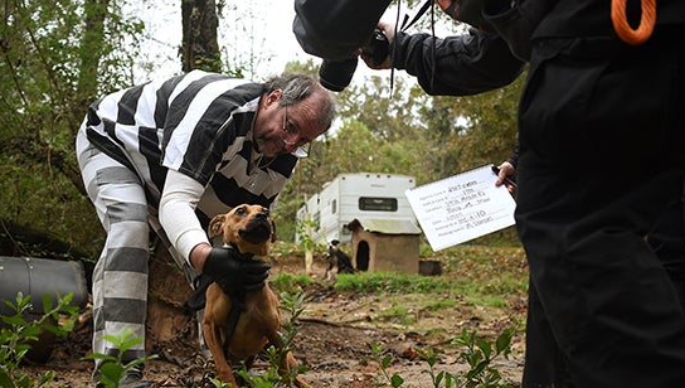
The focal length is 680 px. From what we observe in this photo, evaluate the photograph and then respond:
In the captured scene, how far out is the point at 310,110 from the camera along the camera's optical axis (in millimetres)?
3174

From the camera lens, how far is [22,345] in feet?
5.36

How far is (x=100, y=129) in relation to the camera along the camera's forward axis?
3.36 meters

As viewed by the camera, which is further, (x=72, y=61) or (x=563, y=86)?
(x=72, y=61)

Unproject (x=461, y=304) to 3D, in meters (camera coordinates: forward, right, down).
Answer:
(7.60, 1.32, 1.23)

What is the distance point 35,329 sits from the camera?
1.56 meters

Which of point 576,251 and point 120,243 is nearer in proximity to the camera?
point 576,251

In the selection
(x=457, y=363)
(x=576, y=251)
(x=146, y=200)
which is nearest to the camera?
(x=576, y=251)

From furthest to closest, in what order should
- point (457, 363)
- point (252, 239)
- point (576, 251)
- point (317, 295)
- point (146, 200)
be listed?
point (317, 295) > point (457, 363) > point (146, 200) > point (252, 239) > point (576, 251)

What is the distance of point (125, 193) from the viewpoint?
3.19 m

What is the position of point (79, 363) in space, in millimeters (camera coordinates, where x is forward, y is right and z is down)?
(4204, -1639, 1057)

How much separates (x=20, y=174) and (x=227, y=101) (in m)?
2.16

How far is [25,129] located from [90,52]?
67 centimetres

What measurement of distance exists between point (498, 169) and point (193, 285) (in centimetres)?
182

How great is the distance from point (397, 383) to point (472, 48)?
90 cm

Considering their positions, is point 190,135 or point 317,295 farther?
point 317,295

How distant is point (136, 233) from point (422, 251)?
14.0m

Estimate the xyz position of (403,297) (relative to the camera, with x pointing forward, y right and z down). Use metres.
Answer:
(8.22, 0.74, 1.25)

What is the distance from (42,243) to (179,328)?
1.12 metres

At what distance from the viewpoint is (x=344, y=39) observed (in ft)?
5.33

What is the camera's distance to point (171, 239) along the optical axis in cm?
282

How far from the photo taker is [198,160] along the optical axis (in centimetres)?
287

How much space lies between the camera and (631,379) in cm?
104
